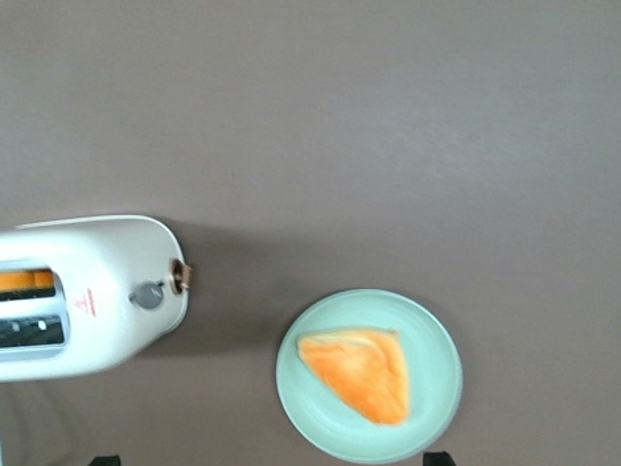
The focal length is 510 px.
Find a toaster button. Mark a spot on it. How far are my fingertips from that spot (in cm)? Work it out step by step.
Where the fingertips would meet: pixel (277, 449), depth ≈ 15.5 cm
Toaster button: pixel (147, 296), depth ≈ 43.2 cm
Ahead = object depth - fingertip depth = 43.2 - 15.5 = 27.7 cm
Right of the fingertips ≈ -12.8 cm
Down from the fingertips ≈ -3.5 cm
Straight-line distance = √(ahead² + right² + down²) = √(27.7² + (-12.8)² + (-3.5)²) = 30.7 cm
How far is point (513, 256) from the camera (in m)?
0.546
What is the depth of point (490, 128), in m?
0.526
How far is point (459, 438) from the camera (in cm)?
58.5
